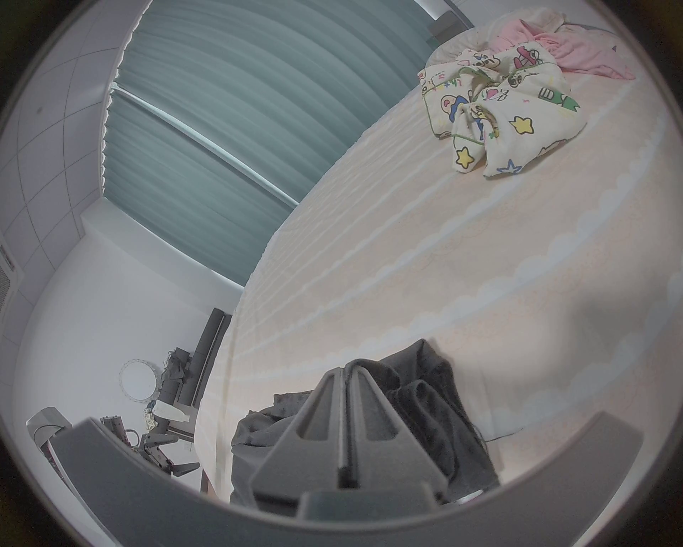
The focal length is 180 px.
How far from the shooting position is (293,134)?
114.6 centimetres

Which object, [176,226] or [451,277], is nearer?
[451,277]

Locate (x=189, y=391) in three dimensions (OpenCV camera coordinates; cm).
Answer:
(-158.9, 122.6, 138.1)

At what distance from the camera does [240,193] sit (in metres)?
1.496

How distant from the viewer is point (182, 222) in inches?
65.91

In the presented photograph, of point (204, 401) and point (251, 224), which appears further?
point (251, 224)

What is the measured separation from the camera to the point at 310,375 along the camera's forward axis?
20.7cm

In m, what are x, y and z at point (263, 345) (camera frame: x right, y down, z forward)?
(-0.169, 0.157, 0.372)

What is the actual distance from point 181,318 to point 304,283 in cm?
244.8

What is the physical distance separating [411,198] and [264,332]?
1.353 ft

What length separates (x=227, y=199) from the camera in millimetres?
1533

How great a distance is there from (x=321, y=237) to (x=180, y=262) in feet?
8.218

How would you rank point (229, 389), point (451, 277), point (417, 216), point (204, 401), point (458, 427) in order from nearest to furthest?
point (458, 427), point (451, 277), point (417, 216), point (229, 389), point (204, 401)

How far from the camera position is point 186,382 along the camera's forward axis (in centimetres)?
140.6

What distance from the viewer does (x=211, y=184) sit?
1403 millimetres

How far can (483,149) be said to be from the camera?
0.130m

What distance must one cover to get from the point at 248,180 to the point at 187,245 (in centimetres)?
132.5

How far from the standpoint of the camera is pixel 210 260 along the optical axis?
208.0 cm

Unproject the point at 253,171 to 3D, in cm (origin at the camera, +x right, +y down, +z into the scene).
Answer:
(-72.9, -85.0, 132.8)

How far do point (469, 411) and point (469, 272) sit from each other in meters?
0.096

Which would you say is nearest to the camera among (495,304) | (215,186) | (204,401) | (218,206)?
(495,304)

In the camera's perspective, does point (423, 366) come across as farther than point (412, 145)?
No

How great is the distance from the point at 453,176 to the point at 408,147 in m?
0.199
